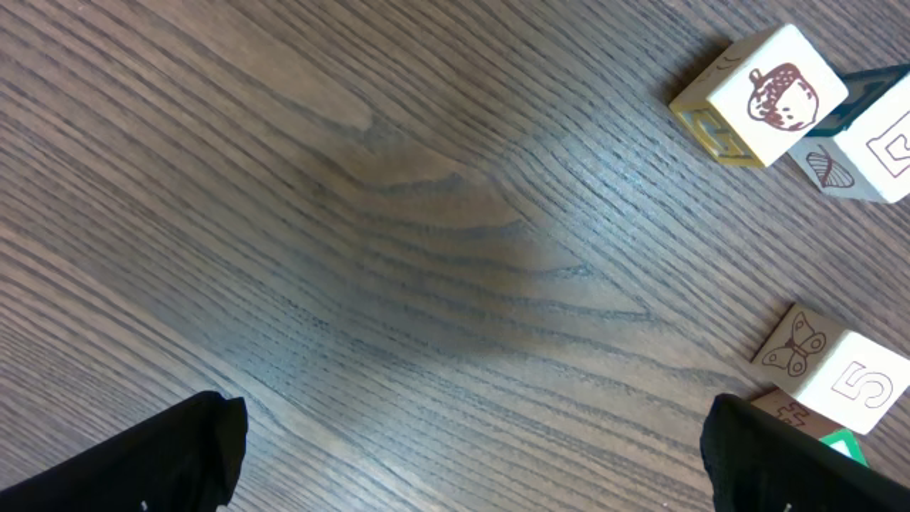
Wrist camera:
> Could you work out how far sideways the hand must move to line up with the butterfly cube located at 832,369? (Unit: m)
Just about 0.131 meters to the right.
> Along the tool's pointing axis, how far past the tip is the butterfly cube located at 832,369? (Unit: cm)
Still 5.5 centimeters.
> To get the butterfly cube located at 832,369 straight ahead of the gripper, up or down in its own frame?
Move down.
